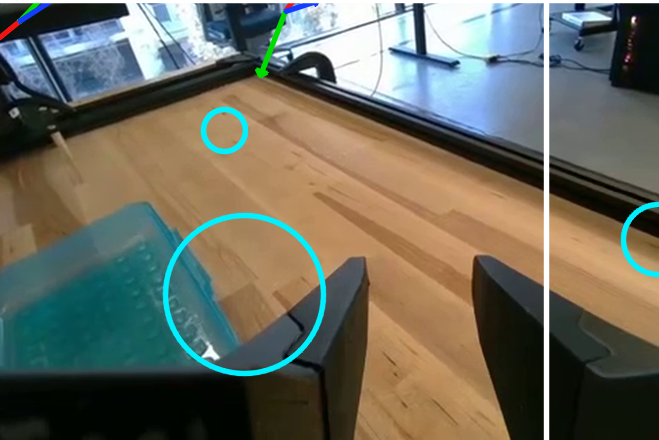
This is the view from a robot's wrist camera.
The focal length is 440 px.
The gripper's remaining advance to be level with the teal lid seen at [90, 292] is 8 inches.
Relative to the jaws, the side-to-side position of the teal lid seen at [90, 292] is 9 inches left.
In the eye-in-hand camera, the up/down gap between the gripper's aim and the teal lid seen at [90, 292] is 5 inches down.
